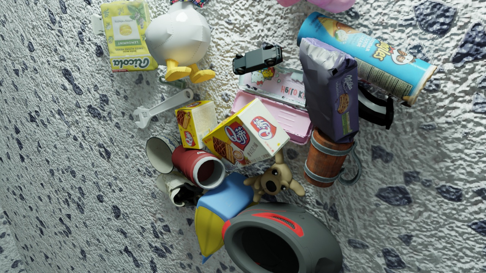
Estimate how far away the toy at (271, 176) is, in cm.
81.3
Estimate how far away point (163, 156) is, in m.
0.993
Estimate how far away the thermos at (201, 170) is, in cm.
89.1
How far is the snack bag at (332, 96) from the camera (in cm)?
61.3
